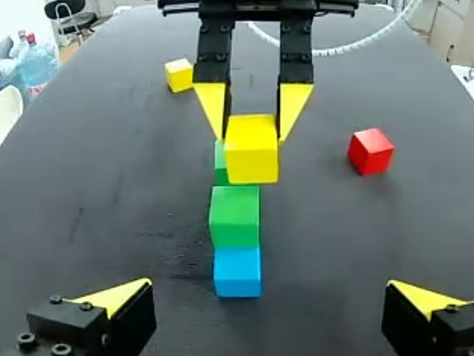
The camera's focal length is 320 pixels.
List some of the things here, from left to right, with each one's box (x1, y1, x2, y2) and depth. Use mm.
- plastic water bottle: [18, 33, 59, 100], 1511 mm
- green cube: [209, 186, 259, 248], 197 mm
- blue cube: [214, 247, 262, 297], 198 mm
- green cube: [215, 139, 230, 186], 226 mm
- red cube: [348, 129, 394, 176], 278 mm

